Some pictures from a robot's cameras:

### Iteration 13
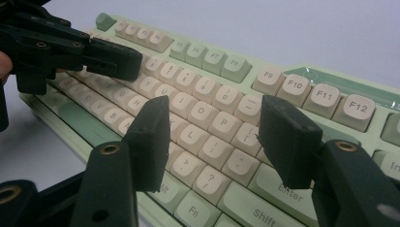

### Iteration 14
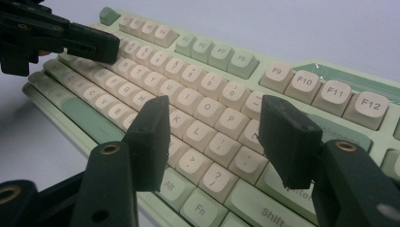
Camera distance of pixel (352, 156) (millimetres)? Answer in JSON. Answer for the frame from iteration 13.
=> {"answer_mm": 63}

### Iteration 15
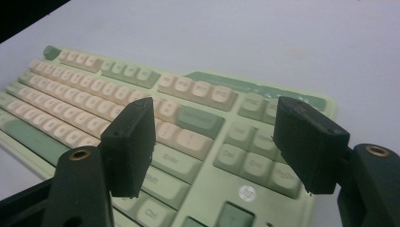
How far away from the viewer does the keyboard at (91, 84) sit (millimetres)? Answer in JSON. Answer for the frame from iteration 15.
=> {"answer_mm": 224}
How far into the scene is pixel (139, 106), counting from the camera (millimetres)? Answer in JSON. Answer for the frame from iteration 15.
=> {"answer_mm": 92}
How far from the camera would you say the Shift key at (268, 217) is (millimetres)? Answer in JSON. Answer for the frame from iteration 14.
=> {"answer_mm": 106}
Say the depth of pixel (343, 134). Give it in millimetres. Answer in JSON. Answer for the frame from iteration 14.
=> {"answer_mm": 116}
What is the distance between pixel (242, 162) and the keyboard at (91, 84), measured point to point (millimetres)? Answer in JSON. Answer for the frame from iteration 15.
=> {"answer_mm": 178}
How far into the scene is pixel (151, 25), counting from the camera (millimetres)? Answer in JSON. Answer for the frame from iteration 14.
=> {"answer_mm": 206}
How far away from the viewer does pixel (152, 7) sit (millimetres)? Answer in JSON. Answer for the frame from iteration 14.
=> {"answer_mm": 305}
